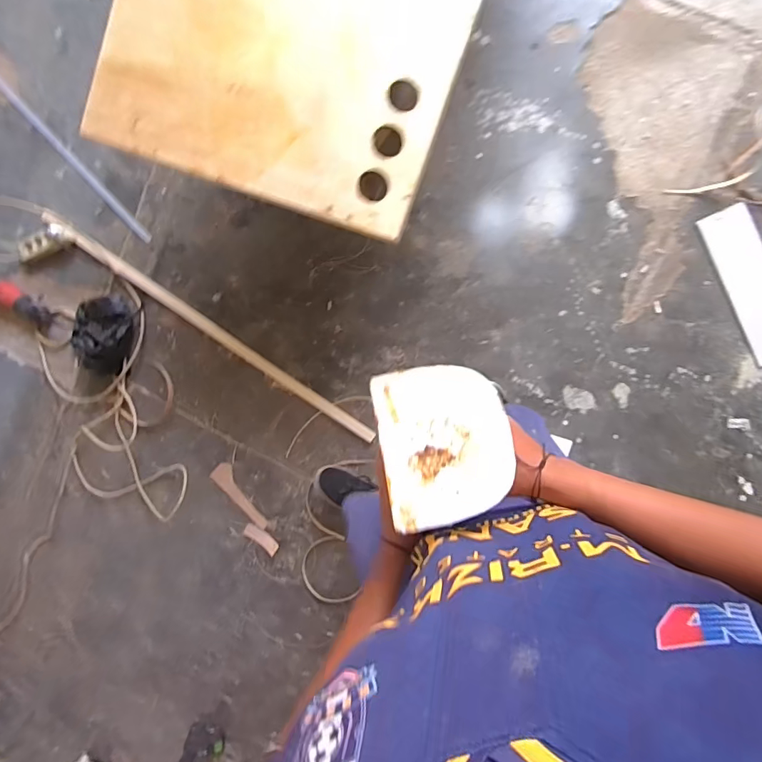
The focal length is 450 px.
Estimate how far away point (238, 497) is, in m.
1.453
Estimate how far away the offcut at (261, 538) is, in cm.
147.6
